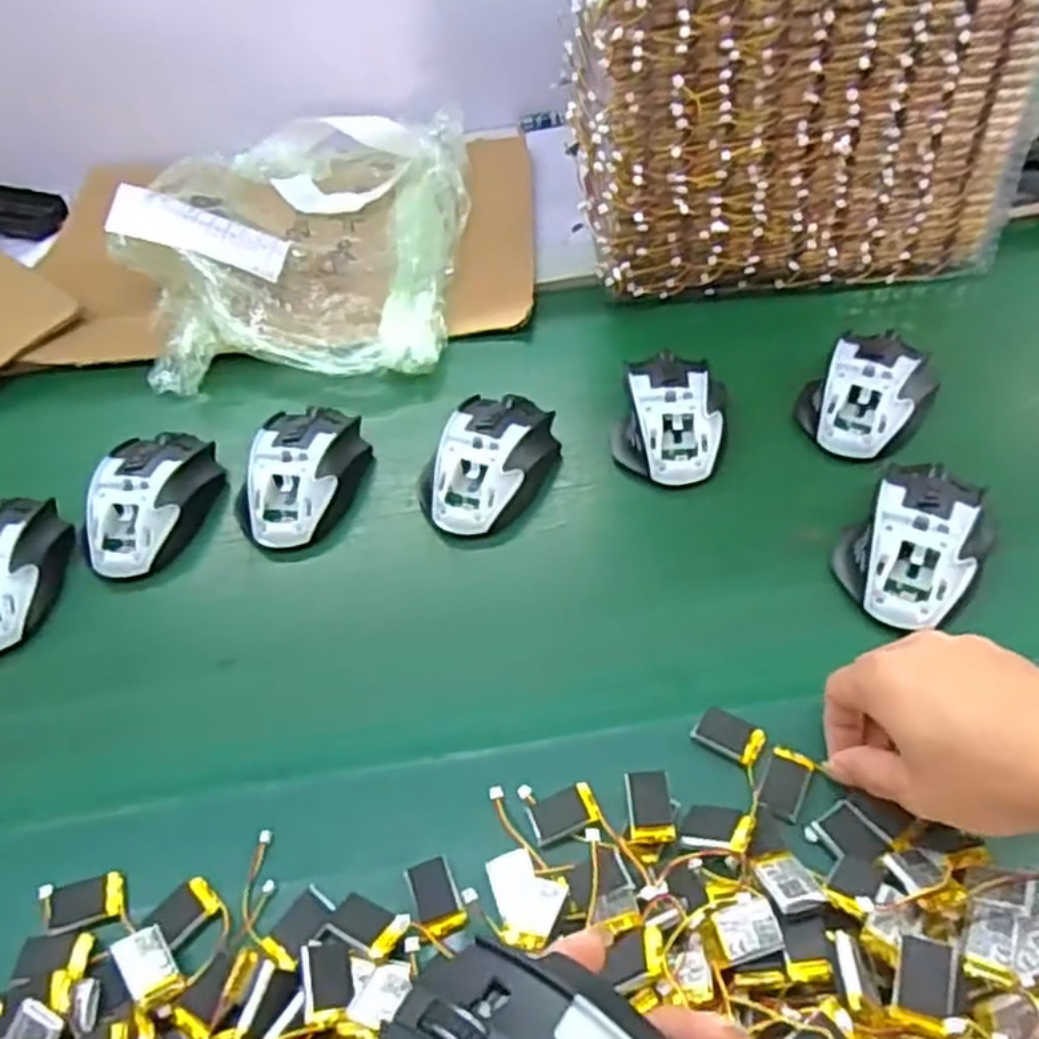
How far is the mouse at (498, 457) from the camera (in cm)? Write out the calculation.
Endpoints: (479, 395), (479, 539)
Actual span ~ 9.4 cm
Apparent span = 539 - 395 = 144 px
Focal length ~ 870 px
Depth = focal length * actual span / apparent span = 870 * 9.4 / 144 = 56.8 cm
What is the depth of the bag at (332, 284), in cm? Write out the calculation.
Endpoints: (107, 234), (463, 234)
Actual span ~ 30.2 cm
Apparent span = 463 - 107 = 356 px
Depth = focal length * actual span / apparent span = 870 * 30.2 / 356 = 73.8 cm
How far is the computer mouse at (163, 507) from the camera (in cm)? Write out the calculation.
Endpoints: (139, 438), (139, 579)
Actual span ~ 9.3 cm
Apparent span = 579 - 438 = 141 px
Depth = focal length * actual span / apparent span = 870 * 9.3 / 141 = 57.4 cm
